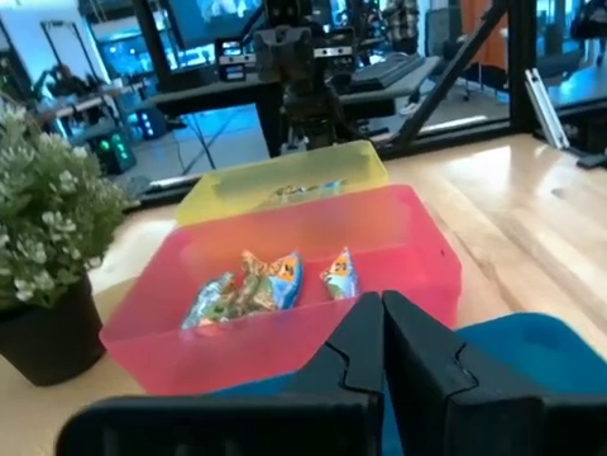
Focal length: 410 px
Measured from the fingertips, the small potted plant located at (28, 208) is 30.4 centimetres away.
